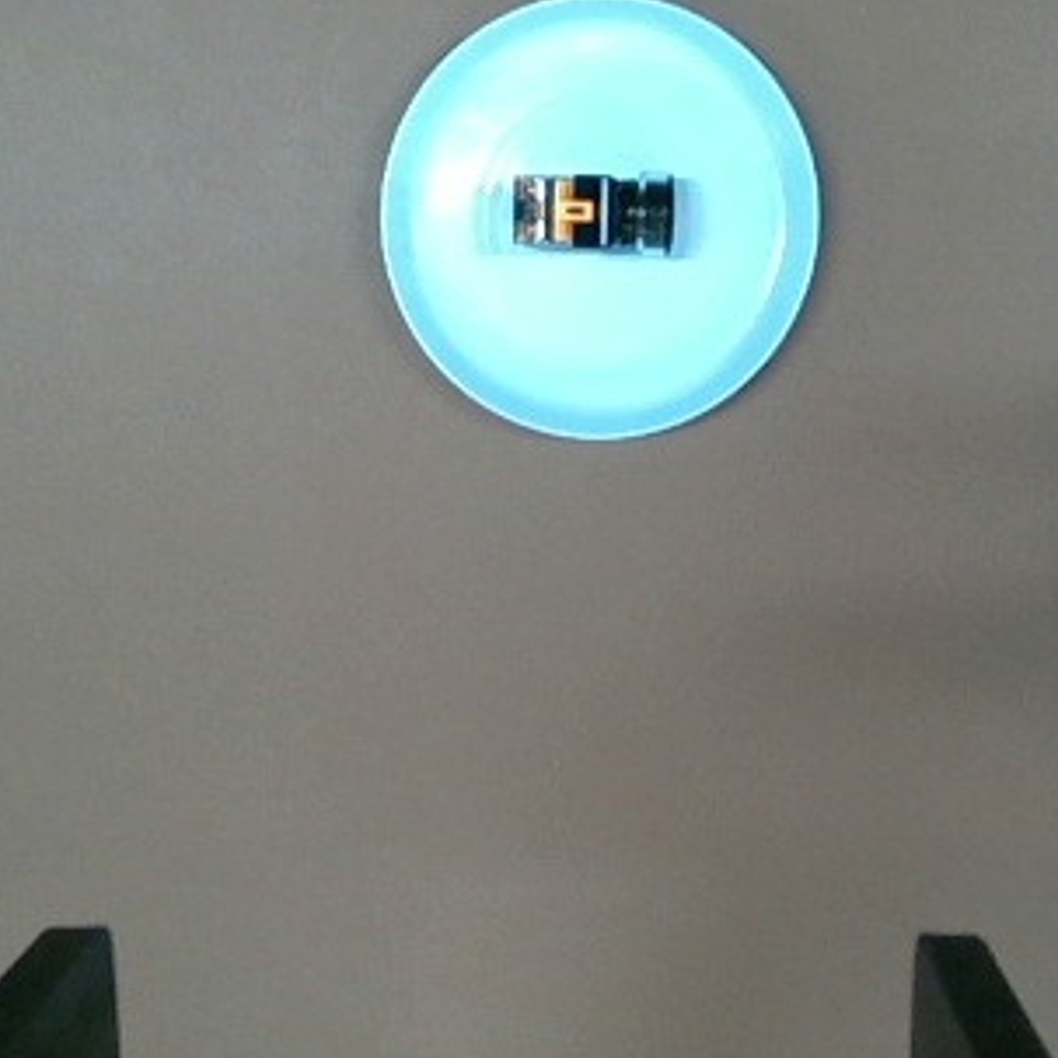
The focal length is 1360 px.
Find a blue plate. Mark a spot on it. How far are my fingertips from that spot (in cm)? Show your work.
Where the fingertips would meet: at (516, 1008), depth ≈ 16.4 cm
Blue plate: at (584, 343), depth ≈ 59.3 cm
Forward = object depth - fingertip depth = 59.3 - 16.4 = 42.9 cm
Right of the fingertips ≈ 0.3 cm
Down from the fingertips ≈ -12.9 cm
Straight-line distance = sqrt(forward^2 + right^2 + down^2) = sqrt(42.9^2 + 0.3^2 + (-12.9)^2) = 44.8 cm
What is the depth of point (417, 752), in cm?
63.2
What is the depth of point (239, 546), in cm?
62.0
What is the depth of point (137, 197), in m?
0.595
